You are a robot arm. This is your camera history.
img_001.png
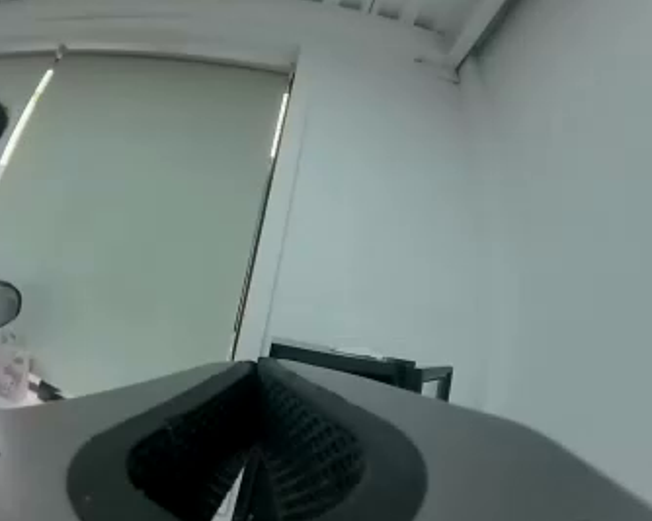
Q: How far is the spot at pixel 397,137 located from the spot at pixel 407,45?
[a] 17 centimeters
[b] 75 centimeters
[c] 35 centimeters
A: b
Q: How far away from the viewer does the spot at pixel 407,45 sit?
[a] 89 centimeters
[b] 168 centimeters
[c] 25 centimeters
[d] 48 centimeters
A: b
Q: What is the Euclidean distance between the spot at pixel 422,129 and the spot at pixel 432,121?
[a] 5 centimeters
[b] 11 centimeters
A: b
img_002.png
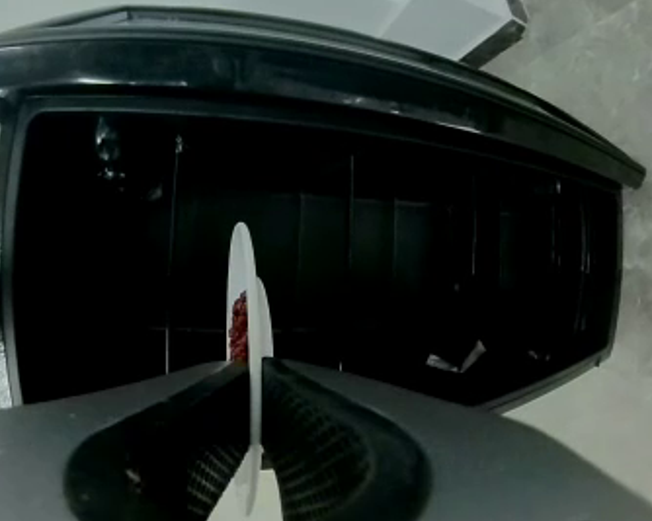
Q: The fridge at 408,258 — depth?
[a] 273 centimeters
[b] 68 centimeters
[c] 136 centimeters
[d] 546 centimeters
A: b
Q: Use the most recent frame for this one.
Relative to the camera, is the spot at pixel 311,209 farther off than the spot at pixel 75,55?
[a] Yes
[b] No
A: a
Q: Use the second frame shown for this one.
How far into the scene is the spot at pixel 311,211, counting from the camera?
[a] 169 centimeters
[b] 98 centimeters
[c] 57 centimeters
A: c
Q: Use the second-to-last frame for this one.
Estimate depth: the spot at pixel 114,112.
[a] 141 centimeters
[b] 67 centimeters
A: a
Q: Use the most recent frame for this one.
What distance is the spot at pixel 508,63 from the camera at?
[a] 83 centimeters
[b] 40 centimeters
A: a
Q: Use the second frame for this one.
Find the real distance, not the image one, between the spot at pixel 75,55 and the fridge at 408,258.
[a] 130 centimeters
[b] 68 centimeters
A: b
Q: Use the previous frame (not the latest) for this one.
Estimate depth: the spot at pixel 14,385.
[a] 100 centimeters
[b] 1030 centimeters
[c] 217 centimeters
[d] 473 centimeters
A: a
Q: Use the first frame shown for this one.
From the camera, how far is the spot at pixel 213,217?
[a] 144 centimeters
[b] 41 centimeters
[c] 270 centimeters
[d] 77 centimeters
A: a
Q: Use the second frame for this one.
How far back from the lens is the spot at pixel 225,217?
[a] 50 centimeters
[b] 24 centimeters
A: a
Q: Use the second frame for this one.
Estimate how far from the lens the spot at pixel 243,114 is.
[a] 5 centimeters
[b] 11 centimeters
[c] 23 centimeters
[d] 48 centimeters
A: c
